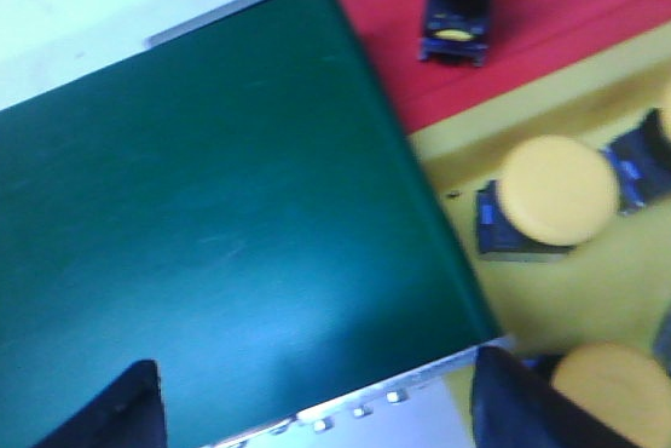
Work out whether, in its camera frame, the gripper shifts up or down to point straight at the red tray located at (x=561, y=11).
Answer: up
vertical distance from gripper axis to the yellow button located at (x=559, y=189) (end-effector frame) in cm? Just the number. Use signs: + is up.
Answer: +1.5
What's the along-axis gap between the gripper tips and the yellow tray located at (x=609, y=292) in cm? Just the number.
Answer: 14.6
Operator check: the yellow button located at (x=559, y=189) left or right of TCP?
Answer: right
Side of the yellow tray located at (x=609, y=292) with respect to the end effector: left or right?
Answer: right
In which lateral direction, left or right, does the red tray located at (x=561, y=11) sit relative to the gripper?
Answer: right
Depth estimate for the red tray located at (x=561, y=11), please. In cm, please. Just the number.
Answer: 29.3
